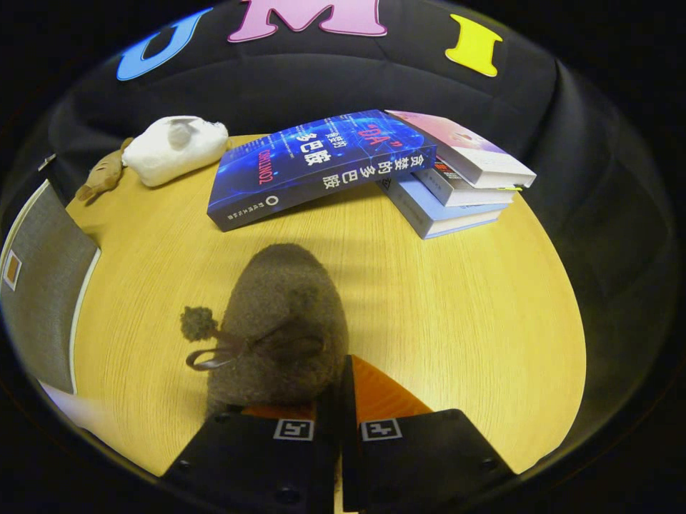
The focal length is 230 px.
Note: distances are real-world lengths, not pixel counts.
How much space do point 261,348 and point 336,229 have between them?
17.6cm

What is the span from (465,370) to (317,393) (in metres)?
0.142

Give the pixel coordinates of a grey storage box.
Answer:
[44,285]

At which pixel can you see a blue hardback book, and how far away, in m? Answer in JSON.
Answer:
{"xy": [312, 168], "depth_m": 0.226}

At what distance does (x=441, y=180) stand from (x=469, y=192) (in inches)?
1.44

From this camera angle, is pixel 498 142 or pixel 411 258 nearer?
pixel 411 258

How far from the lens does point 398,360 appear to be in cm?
17.0

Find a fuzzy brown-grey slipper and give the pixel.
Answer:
(280, 321)

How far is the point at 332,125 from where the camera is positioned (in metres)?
0.287

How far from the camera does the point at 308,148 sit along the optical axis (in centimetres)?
25.2

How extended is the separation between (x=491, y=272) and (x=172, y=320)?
34.5 centimetres

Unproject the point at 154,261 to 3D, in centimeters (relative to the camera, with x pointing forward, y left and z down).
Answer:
(21.8, 22.8, 0.3)

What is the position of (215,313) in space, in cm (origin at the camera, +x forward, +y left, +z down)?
(18.7, 11.7, 5.8)

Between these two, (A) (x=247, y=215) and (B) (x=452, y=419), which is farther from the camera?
(A) (x=247, y=215)

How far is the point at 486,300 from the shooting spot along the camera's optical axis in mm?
207

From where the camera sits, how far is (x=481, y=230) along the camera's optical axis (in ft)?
0.899

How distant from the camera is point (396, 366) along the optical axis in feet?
0.546

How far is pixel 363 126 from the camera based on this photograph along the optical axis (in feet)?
0.891

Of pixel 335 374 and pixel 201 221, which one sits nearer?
pixel 335 374

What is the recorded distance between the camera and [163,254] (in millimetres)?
224
